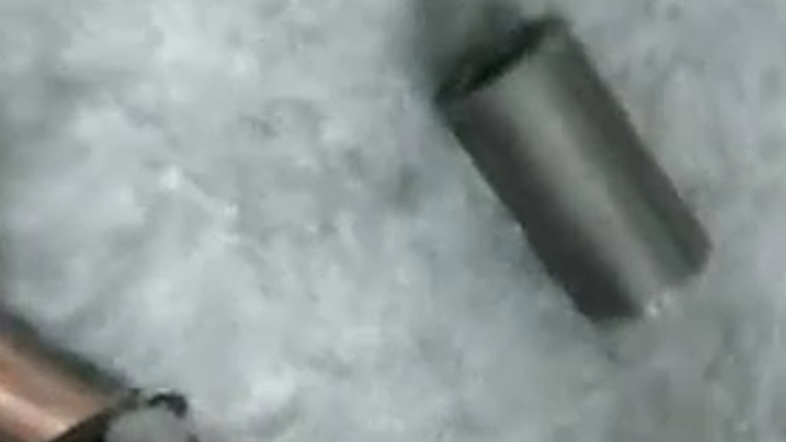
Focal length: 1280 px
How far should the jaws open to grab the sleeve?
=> 17 millimetres.
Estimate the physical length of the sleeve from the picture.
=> 39 millimetres.
